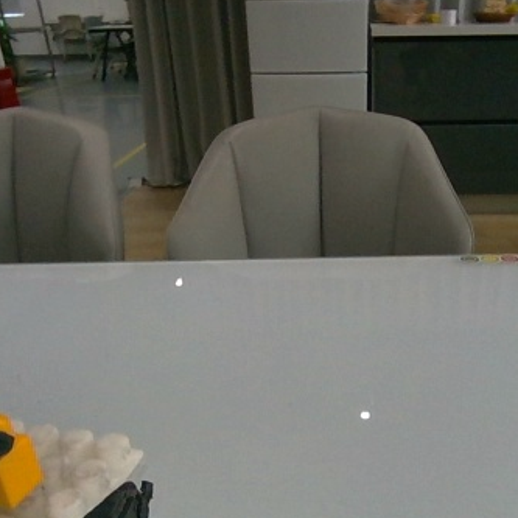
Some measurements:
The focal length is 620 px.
Q1. How far must the arm move sideways so the gripper is aligned with the yellow block at <2, 481>, in millimeters?
A1. 215 left

Q2. How far does the camera sit from the yellow block at <2, 481>, in millimeters?
A2. 396

